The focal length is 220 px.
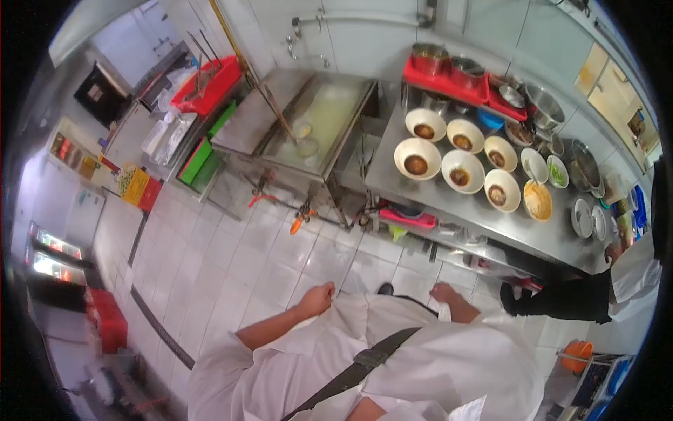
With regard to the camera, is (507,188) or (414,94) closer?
(507,188)

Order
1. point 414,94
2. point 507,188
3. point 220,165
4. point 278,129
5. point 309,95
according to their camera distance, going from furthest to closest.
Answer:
point 220,165
point 309,95
point 278,129
point 414,94
point 507,188

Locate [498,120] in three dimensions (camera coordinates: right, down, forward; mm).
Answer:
(631, -355, 624)

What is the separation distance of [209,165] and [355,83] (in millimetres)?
1085

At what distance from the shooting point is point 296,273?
1476mm

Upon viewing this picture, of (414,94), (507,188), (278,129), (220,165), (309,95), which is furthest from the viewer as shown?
(220,165)

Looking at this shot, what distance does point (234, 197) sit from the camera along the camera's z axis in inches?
66.35

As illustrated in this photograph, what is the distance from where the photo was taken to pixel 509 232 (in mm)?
570

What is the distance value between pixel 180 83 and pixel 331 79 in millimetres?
1018

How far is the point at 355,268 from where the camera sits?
1.417m

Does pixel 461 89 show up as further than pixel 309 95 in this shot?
No

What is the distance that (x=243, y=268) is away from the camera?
148.9 cm

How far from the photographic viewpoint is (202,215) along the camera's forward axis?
1.666 meters

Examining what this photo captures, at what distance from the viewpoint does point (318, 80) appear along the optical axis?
3.173ft

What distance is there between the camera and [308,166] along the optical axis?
85.9cm

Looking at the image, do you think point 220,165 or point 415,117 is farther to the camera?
point 220,165

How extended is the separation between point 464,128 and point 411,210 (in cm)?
40.6

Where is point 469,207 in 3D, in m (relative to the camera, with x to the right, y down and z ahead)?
(0.452, -0.008, 0.649)

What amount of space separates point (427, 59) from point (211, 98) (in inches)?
43.85

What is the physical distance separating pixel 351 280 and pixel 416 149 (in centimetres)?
99.7

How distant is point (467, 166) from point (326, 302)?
620 millimetres

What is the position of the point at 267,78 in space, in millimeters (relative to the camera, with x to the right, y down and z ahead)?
(-429, -794, 1074)

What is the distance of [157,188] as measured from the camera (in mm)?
2046
